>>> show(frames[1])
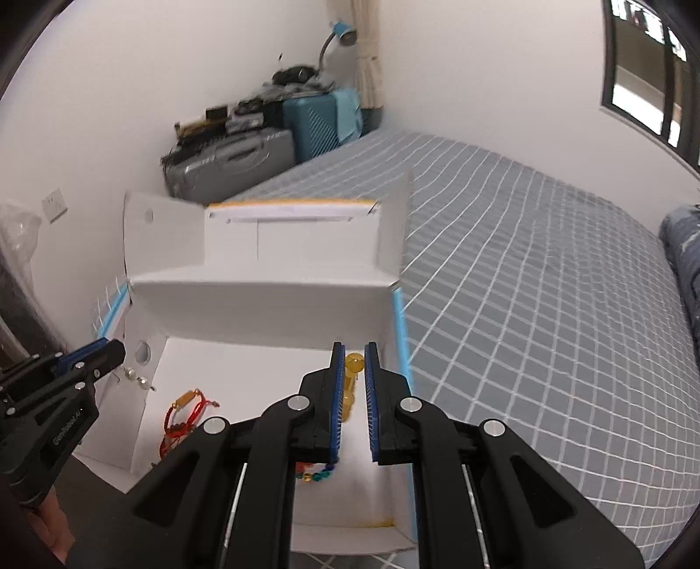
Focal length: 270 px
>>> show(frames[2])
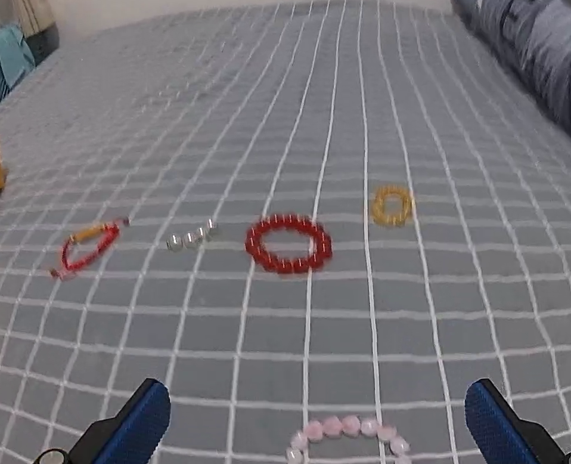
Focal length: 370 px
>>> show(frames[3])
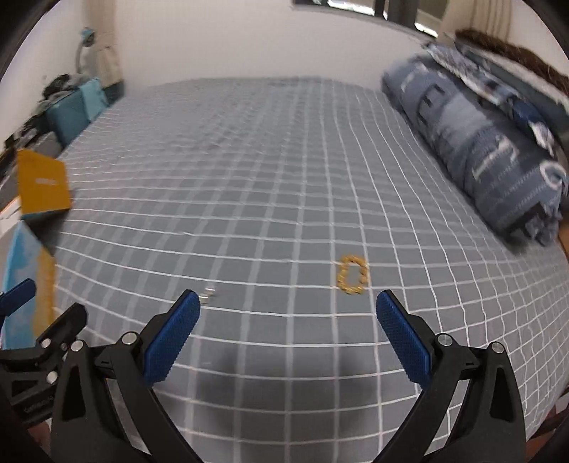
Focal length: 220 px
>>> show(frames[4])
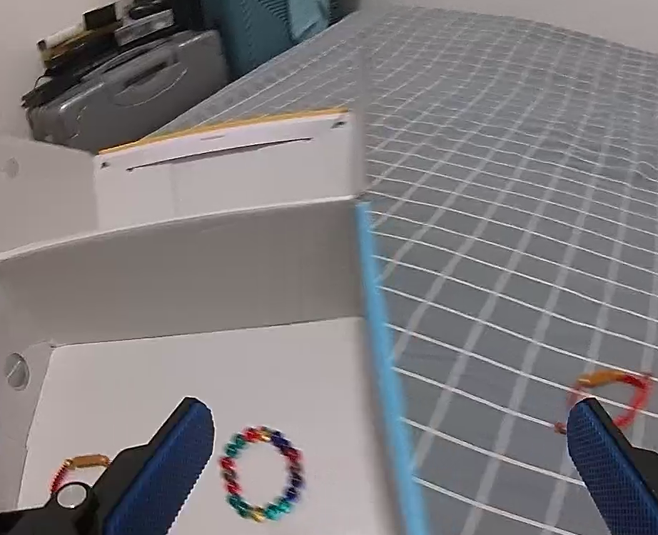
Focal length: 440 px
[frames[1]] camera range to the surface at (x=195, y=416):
25 cm
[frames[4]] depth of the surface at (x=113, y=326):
37 cm
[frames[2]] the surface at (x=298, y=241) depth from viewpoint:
34 cm
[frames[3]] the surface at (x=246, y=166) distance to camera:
44 cm
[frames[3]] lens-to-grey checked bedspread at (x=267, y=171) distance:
43 cm
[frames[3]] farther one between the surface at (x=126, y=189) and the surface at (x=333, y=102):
the surface at (x=333, y=102)
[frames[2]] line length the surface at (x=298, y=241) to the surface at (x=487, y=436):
27 cm
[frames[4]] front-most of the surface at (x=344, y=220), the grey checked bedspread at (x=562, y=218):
the surface at (x=344, y=220)
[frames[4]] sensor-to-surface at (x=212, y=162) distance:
52 cm
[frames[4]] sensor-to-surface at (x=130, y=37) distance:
83 cm
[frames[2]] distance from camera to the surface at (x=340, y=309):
28 cm
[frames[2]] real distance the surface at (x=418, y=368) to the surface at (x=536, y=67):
67 cm
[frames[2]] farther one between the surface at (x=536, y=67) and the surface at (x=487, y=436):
the surface at (x=536, y=67)
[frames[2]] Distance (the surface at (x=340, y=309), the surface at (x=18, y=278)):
35 cm
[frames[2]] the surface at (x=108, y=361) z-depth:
26 cm
